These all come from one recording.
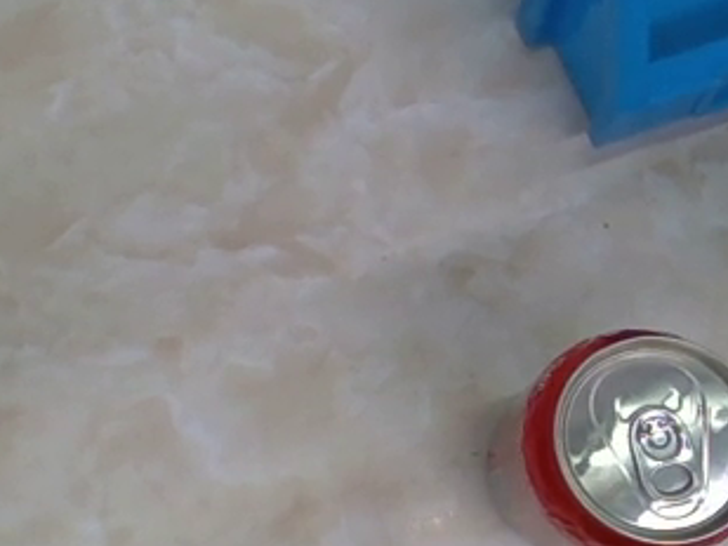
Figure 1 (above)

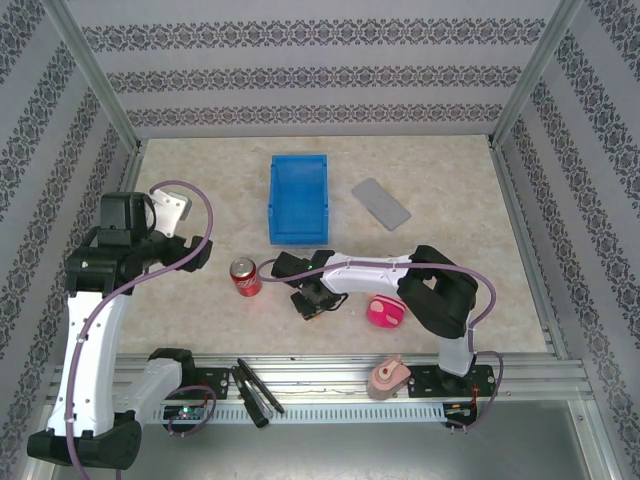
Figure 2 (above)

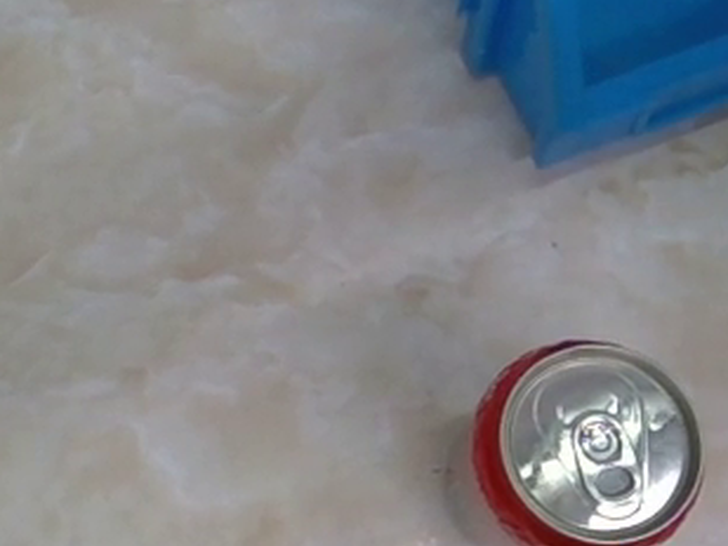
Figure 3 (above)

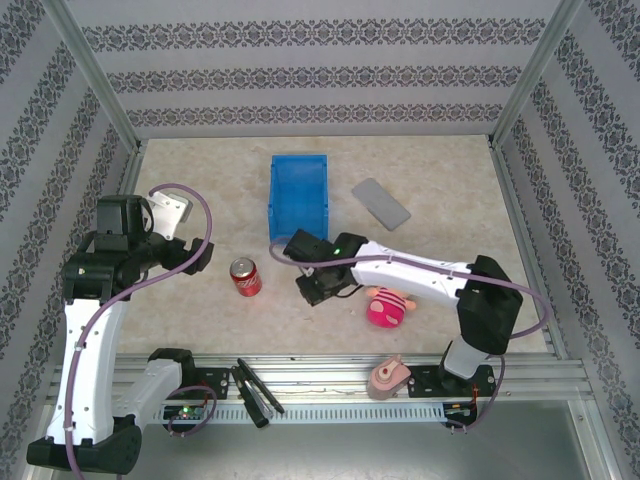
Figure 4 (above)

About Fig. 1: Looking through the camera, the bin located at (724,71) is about 13.6 inches away.
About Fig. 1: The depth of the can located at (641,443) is 9.8 inches.
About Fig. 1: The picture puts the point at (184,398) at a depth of 14.4 inches.
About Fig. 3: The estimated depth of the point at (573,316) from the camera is 15.3 inches.
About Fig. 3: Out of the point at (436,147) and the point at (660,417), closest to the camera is the point at (660,417).
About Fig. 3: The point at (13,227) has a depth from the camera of 15.7 inches.
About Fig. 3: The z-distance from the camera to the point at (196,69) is 16.7 inches.
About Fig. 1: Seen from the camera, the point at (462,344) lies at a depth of 14.7 inches.
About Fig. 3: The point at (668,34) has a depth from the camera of 16.8 inches.
